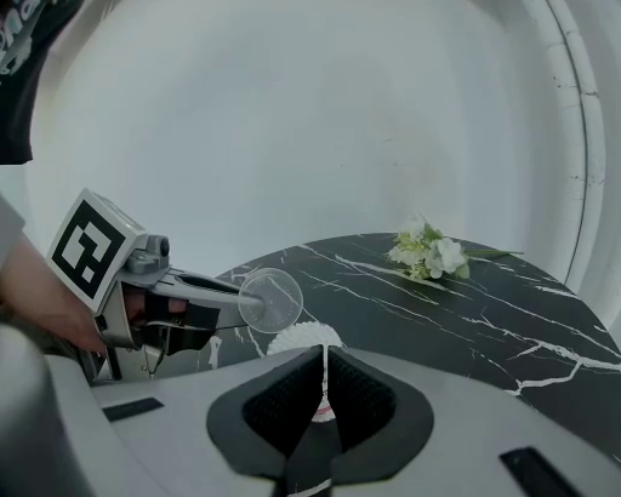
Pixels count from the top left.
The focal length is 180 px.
Is point (237, 106) nearer the camera than point (175, 310), or is it the reverse? Tell me briefly.
Answer: Looks like point (175, 310).
farther from camera: point (176, 315) than point (180, 252)?
Answer: no
Depth reading at point (238, 110)? Give it in centimeters. Tell me briefly.
Answer: About 51.5 centimetres.
At what distance from the camera does point (461, 325) appear? Give it in centimeters. Tell me briefly.
Answer: 16.5 centimetres, roughly.
Estimate the distance between the camera and point (402, 114). Give it in centimeters. Answer in a sentence.
Answer: The depth is 44.7 centimetres.
What is the Euclidean distance between point (402, 114) and point (237, 106)? Give it in centimeters. Tell me briefly.
Answer: Somewhere around 51.9 centimetres.
